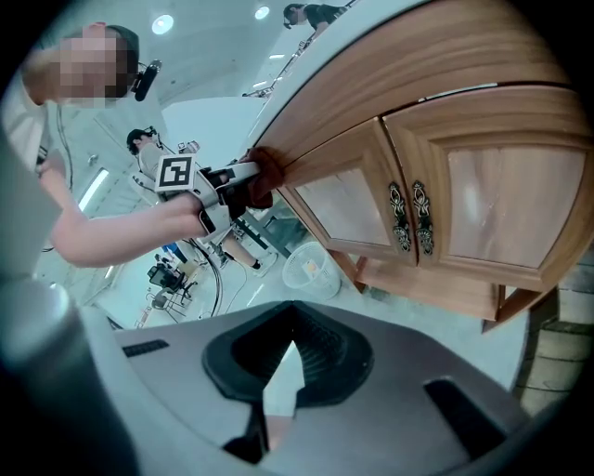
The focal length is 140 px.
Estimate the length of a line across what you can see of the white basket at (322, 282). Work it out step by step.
Physical span: about 32.9 cm
Opposite edges: (292, 254), (333, 295)
Span in pixels = sqrt((333 - 292)^2 + (295 - 254)^2) = 58 px
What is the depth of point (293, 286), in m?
0.64
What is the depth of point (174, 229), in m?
0.18
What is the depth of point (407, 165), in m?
0.12
